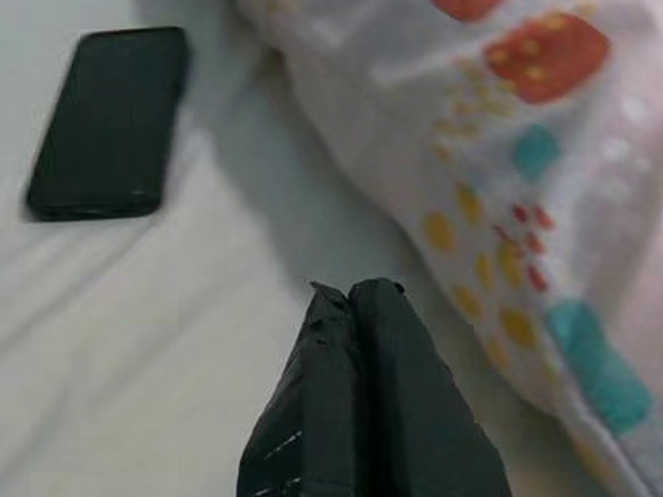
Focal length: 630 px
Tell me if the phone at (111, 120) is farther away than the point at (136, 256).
yep

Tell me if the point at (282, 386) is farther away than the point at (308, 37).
nope

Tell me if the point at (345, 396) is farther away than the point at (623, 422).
nope

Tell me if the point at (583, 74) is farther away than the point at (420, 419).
yep

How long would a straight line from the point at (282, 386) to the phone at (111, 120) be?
12.6 inches

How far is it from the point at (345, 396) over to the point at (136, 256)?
10.2 inches

